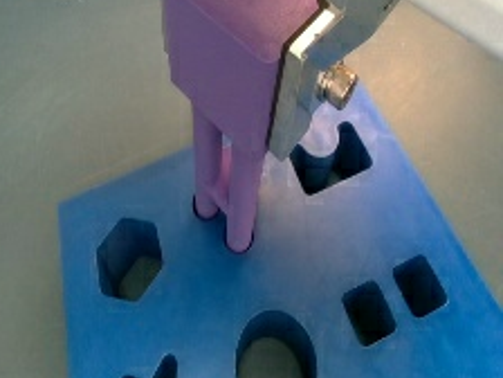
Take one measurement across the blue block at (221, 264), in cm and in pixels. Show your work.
Physical size ≈ 23.9 cm
Edges: (63, 264), (470, 264)
Size in pixels = 470 - 63 = 407 px
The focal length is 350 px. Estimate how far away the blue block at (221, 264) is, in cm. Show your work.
Distance = focal length × physical size / size in pixels = 350 × 23.9 / 407 = 20.6 cm
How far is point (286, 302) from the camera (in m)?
0.197
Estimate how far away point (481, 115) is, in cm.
30.1
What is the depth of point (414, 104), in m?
0.311
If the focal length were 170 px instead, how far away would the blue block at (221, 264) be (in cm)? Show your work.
Distance = focal length × physical size / size in pixels = 170 × 23.9 / 407 = 10.0 cm
